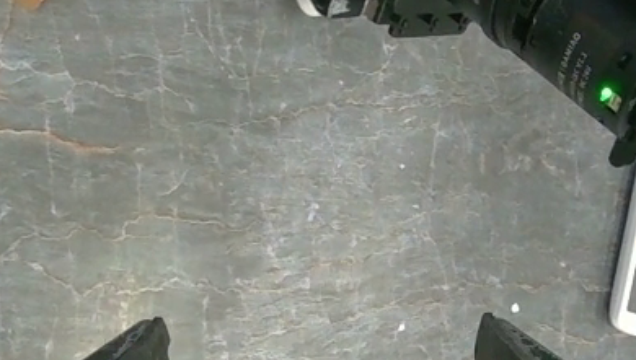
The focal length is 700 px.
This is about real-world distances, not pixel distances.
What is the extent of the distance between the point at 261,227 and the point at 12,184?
4.84 inches

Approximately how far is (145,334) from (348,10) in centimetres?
21.5

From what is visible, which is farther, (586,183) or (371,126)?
(586,183)

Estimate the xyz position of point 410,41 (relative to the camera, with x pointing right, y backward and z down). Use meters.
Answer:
(0.055, -0.423, -0.081)

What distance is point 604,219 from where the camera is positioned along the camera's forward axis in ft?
1.71

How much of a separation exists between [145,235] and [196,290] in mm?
38

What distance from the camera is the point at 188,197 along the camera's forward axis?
35.0cm

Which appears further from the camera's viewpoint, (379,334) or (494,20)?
(379,334)

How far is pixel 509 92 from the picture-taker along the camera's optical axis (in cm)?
46.8

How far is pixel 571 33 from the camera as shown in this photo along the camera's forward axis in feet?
0.80

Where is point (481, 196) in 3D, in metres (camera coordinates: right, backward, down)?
(0.106, -0.454, 0.011)

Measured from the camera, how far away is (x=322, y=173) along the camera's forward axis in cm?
39.1

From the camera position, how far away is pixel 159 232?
0.34m

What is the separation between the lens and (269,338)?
372mm

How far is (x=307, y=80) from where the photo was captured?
0.39 m

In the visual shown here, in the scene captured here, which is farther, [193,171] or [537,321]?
[537,321]

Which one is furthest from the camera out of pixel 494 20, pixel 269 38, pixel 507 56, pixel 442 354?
pixel 507 56

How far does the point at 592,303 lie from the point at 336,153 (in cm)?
25.2

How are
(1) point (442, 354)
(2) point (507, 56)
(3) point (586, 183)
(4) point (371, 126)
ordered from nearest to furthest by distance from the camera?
1. (4) point (371, 126)
2. (1) point (442, 354)
3. (2) point (507, 56)
4. (3) point (586, 183)

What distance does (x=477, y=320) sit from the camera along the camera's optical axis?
1.484 ft

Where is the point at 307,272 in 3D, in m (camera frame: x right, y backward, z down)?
(-0.006, -0.385, 0.052)

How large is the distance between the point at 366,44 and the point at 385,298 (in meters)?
0.15

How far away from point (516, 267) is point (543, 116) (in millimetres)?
106
